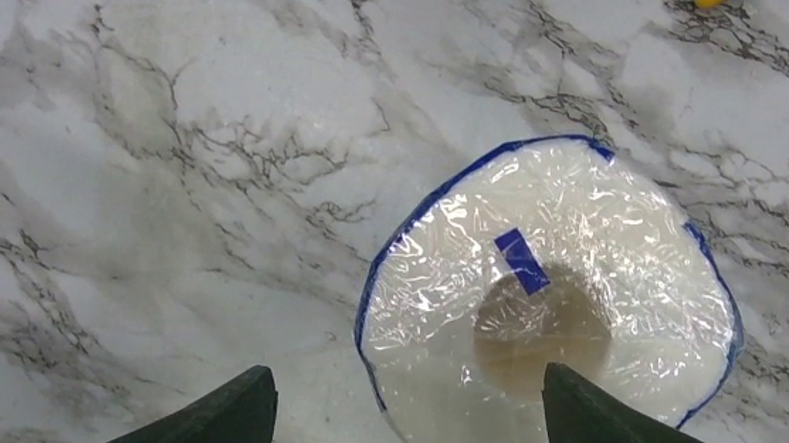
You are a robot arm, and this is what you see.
The side offset from the fingertips to the marble @ (206,137) works out to 10.4cm left.
Depth-wise, along the approach, the marble @ (206,137) lies in front of the fingers by 16.1cm.
To grasp the white roll @ (549,254), the jaws have to slide right.
